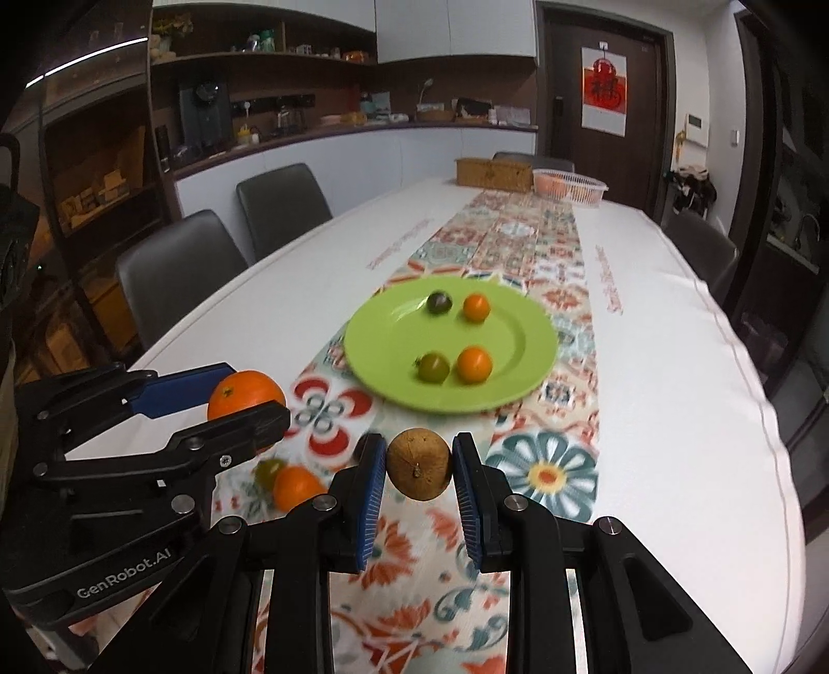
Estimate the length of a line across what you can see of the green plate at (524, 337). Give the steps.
Real size ~ 21.5 cm
Edges: (343, 344), (558, 344)
Size in the image = 558 - 343 = 215 px
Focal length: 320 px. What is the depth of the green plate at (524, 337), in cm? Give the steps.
Depth = focal length * real size / size in the image = 320 * 21.5 / 215 = 32.0 cm
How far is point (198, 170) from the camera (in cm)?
71.3
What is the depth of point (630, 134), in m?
1.469
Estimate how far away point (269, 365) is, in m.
0.326
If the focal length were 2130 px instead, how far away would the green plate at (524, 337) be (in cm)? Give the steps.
Depth = focal length * real size / size in the image = 2130 * 21.5 / 215 = 213.0 cm
